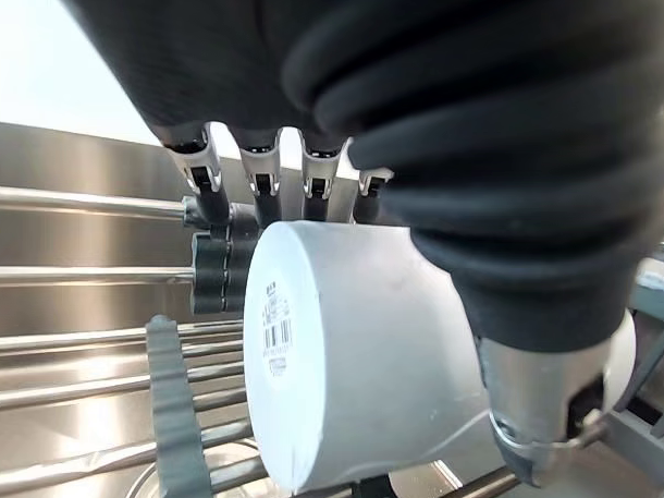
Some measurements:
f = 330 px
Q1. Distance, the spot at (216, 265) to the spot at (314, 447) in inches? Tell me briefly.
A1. Estimated: 4.3 inches.

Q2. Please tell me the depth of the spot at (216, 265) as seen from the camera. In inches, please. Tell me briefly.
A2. Depth: 6.7 inches.

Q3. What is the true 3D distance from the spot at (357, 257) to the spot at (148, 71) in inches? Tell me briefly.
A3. Estimated: 2.5 inches.

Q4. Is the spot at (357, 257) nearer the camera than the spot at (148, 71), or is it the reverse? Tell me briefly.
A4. The spot at (148, 71) sits closer.

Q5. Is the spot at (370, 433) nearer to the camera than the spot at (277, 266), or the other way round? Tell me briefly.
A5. The spot at (370, 433) is nearer.

